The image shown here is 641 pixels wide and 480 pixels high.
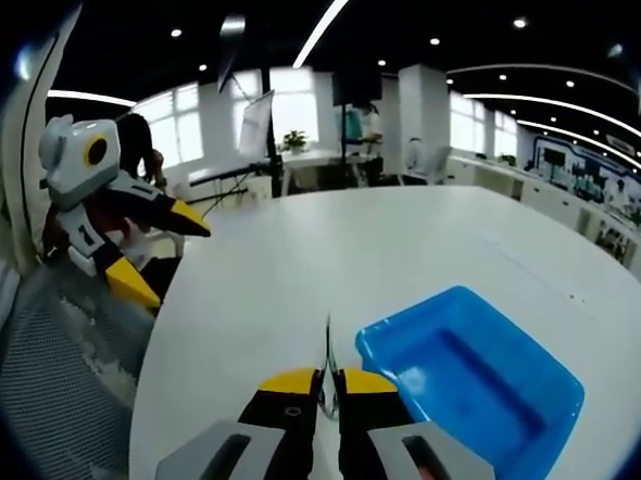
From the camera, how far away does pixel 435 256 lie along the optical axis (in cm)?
33.3

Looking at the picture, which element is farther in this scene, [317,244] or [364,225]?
[364,225]

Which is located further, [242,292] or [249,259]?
[249,259]

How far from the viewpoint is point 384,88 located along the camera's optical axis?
3813mm

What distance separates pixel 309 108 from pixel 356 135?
281.6 cm

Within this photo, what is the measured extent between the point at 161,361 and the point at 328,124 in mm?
4575

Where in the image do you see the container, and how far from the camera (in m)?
(472, 396), 0.123 m

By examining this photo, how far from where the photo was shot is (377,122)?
7.455 ft

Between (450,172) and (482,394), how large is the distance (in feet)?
11.267

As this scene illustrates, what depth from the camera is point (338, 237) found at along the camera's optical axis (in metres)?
0.413

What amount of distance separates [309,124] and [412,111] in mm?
1900

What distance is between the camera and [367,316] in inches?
9.05

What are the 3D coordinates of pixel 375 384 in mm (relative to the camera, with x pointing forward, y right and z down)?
(78, 22, 58)

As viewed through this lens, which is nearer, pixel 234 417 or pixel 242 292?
pixel 234 417

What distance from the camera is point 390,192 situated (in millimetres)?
705

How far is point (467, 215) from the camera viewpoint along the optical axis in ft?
1.687

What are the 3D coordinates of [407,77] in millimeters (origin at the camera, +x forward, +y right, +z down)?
(3123, 1507, -2931)

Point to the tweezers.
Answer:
[330, 353]

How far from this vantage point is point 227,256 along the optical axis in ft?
1.207
